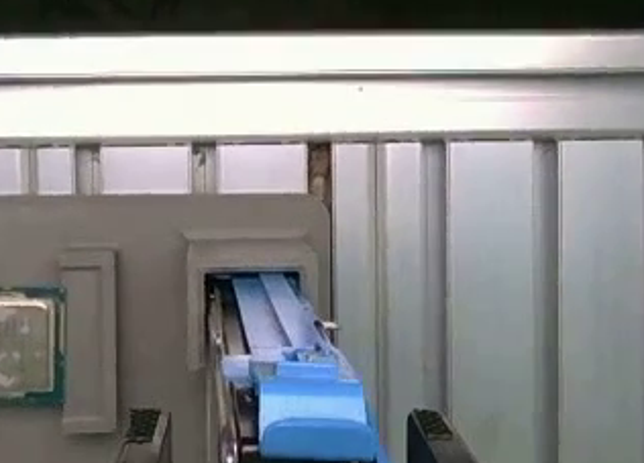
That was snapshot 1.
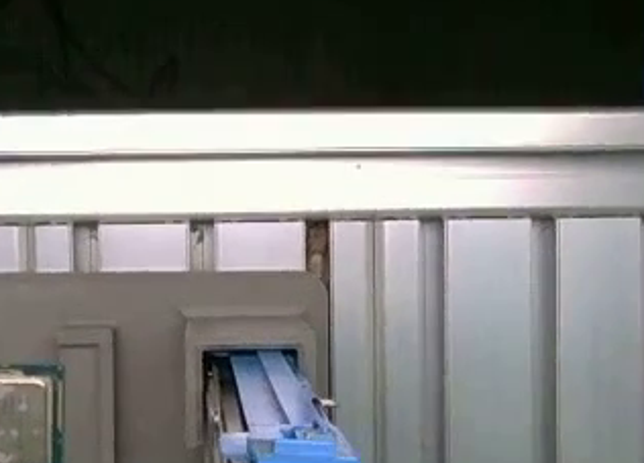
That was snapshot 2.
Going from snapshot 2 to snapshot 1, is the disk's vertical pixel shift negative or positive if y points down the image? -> Negative.
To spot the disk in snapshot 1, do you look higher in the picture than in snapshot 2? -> Yes.
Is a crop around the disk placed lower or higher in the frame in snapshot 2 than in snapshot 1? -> Lower.
